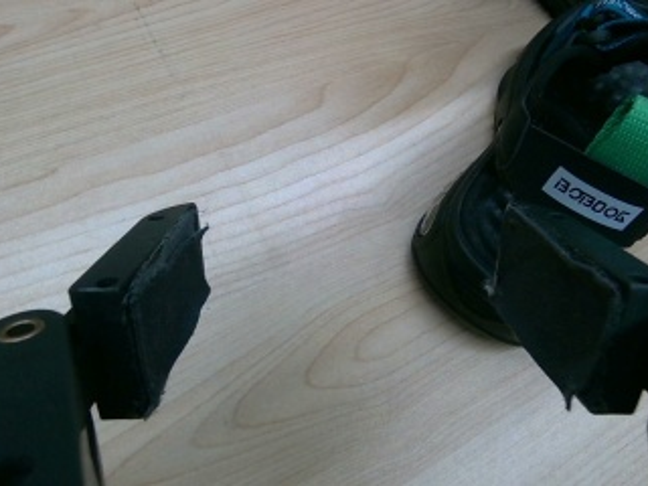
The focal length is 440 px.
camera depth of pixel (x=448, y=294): 16.9 cm.
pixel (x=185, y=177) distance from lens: 19.7 cm.
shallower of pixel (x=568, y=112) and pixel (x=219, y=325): Pixel (x=568, y=112).
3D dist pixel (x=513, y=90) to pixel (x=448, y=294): 11.9 cm.
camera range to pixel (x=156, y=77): 21.8 cm.
